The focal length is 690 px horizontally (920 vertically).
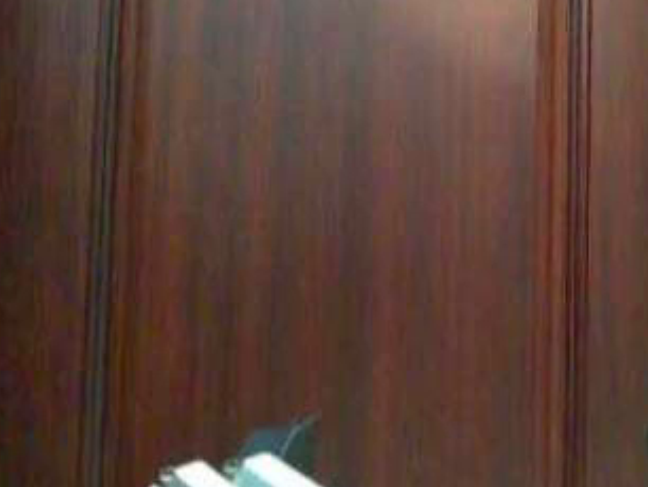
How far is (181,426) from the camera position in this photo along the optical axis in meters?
0.65

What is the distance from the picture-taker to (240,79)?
2.133 feet

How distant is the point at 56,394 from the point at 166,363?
0.10 m

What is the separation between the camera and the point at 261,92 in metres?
0.65

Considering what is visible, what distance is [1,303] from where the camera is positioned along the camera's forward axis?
671 mm

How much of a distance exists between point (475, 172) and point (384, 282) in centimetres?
11.0

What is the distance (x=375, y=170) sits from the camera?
62.5 cm

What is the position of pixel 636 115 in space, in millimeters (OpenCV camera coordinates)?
(282, -87, 585)

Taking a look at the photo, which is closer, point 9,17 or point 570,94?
point 570,94

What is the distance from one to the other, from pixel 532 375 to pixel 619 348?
79mm

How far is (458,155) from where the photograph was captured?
613mm

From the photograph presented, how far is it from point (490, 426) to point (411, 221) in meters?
0.15

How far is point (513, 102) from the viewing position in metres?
0.61

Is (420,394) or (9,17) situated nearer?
(420,394)

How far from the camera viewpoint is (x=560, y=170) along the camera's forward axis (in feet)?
1.96

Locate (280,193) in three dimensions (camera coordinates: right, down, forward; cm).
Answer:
(-3.6, -3.4, 63.9)

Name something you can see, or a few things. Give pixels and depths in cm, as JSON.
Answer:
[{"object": "door panel", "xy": [344, 178], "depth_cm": 63.0}]
